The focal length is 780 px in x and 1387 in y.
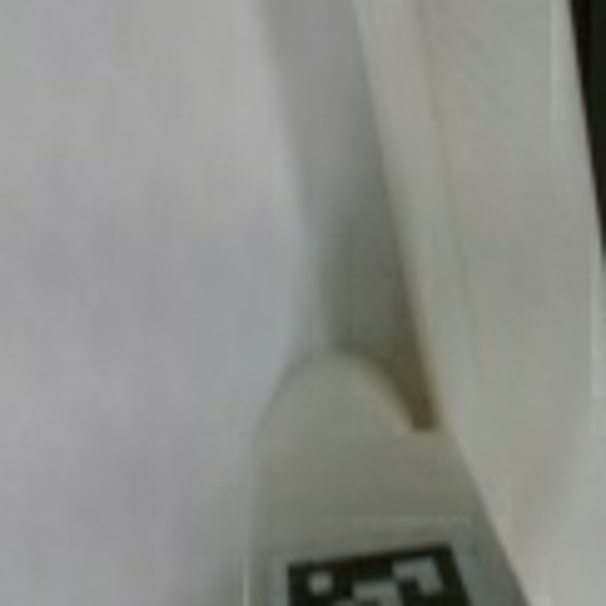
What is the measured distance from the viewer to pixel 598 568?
12.0 cm

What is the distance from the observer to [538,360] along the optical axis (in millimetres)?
115

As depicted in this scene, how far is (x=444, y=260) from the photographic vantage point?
11.3cm

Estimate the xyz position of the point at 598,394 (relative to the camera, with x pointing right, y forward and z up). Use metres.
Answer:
(0.045, 0.116, -0.008)

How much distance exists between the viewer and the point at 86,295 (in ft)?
0.45

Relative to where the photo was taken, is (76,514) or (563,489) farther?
(76,514)

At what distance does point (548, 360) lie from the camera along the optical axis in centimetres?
11.6

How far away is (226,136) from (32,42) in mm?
32

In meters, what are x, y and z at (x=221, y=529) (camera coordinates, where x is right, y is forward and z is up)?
(-0.015, 0.143, -0.023)

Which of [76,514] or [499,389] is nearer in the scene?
[499,389]

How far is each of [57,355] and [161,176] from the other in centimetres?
2.5

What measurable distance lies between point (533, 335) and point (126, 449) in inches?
2.82

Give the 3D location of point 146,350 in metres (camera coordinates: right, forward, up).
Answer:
(-0.027, 0.139, -0.005)

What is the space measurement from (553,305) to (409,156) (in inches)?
1.00

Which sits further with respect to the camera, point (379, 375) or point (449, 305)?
point (379, 375)

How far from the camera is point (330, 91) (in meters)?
0.14

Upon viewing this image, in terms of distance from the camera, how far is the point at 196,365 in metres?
0.14

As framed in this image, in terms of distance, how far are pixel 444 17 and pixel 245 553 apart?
0.218 ft

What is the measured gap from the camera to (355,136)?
136mm

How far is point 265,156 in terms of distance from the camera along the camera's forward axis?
136mm
